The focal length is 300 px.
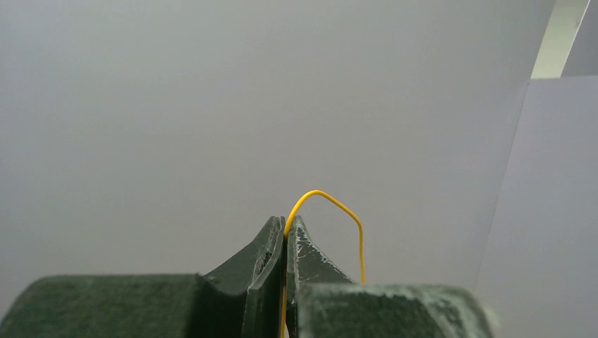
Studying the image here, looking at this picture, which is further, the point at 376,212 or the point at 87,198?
the point at 376,212

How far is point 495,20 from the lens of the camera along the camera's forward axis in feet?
2.13

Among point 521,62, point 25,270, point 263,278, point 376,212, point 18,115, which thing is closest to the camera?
point 263,278

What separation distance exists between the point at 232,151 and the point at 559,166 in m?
0.70

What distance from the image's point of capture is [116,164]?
1.526 feet

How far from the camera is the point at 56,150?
43.5cm

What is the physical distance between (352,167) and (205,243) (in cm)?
31.0

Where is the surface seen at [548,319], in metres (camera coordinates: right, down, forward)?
(0.540, 0.325, 0.662)

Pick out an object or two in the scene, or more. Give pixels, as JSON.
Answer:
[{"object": "yellow cable", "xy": [347, 209]}]

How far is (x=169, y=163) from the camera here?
491 millimetres

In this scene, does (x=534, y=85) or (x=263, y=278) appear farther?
(x=534, y=85)

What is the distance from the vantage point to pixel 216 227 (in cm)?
53.5

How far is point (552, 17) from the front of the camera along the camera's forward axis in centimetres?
69.4

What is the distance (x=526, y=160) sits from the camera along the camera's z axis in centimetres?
72.5

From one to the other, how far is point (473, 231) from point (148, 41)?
32.08 inches

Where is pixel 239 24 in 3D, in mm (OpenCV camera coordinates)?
(-102, -235, 481)

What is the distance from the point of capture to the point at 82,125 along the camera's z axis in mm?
440

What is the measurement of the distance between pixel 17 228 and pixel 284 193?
0.41 meters
